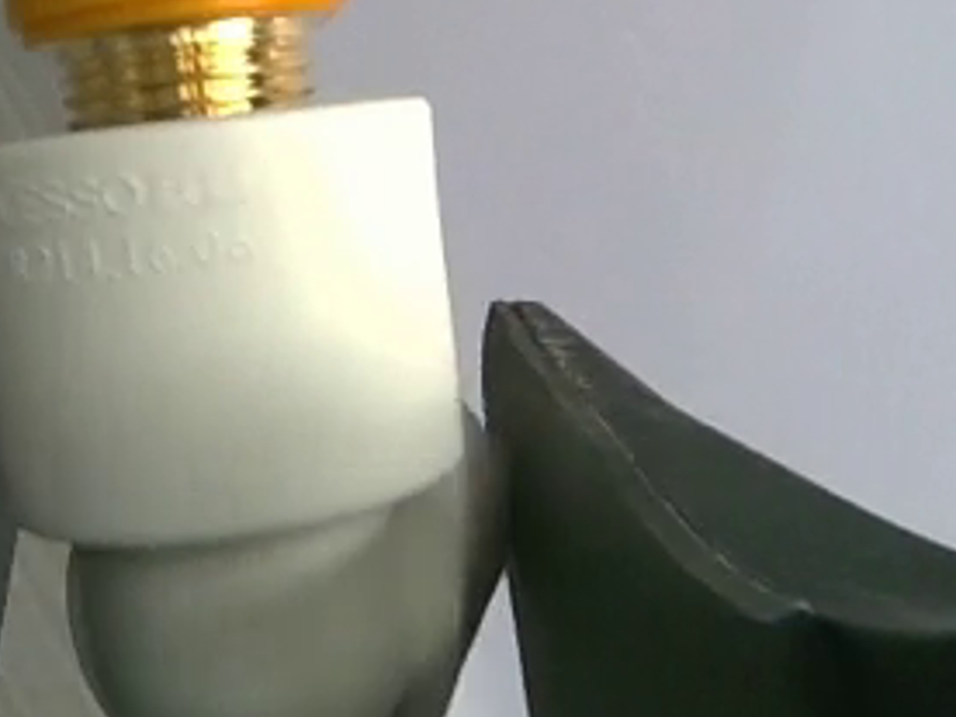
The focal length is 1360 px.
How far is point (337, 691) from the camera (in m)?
0.104
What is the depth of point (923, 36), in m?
0.551
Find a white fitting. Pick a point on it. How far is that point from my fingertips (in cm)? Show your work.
Where the fingertips would meet: at (253, 325), depth ≈ 14.9 cm
White fitting: at (216, 299), depth ≈ 9.8 cm
Forward = object depth - fingertip depth = 9.8 - 14.9 = -5.1 cm
Right of the fingertips ≈ -0.2 cm
Down from the fingertips ≈ -0.8 cm
Distance = √(forward² + right² + down²) = √((-5.1)² + (-0.2)² + (-0.8)²) = 5.2 cm
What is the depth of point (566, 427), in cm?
10.8
